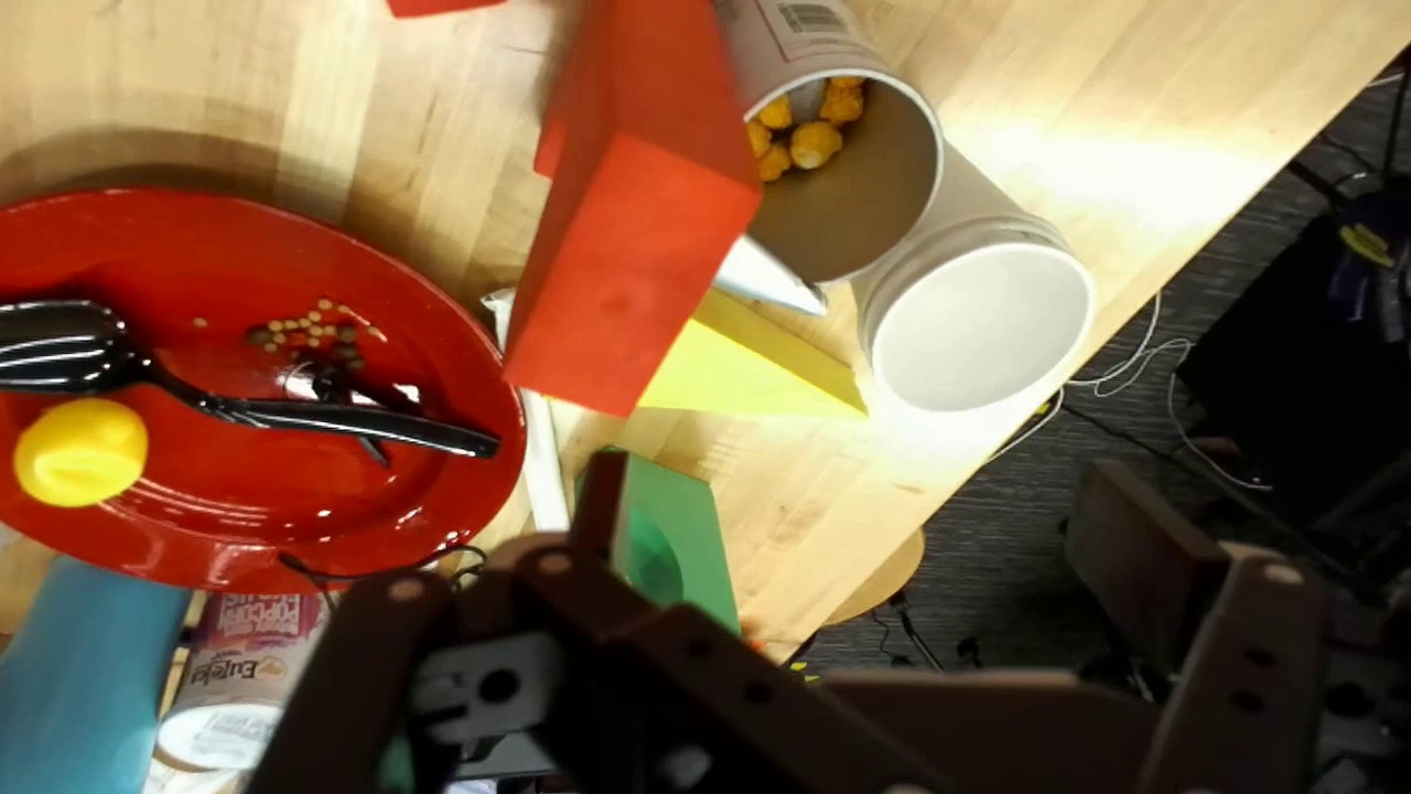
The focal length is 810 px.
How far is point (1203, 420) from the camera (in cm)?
221.8
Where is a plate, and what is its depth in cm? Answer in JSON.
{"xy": [207, 266], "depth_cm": 32.9}
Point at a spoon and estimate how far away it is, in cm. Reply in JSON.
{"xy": [71, 354], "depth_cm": 32.6}
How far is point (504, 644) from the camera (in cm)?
10.9
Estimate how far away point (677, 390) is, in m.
0.37
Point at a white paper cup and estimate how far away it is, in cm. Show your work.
Position in the image: (977, 296)
Edge pixels: (896, 396), (1036, 217)
Span in the image = sqrt((1036 - 896)^2 + (396 - 217)^2) = 227 px
Real span ≈ 8.0 cm
Depth = focal length * real span / span in the image = 810 * 8.0 / 227 = 28.5 cm
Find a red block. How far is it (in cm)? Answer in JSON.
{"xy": [648, 161], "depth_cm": 16.6}
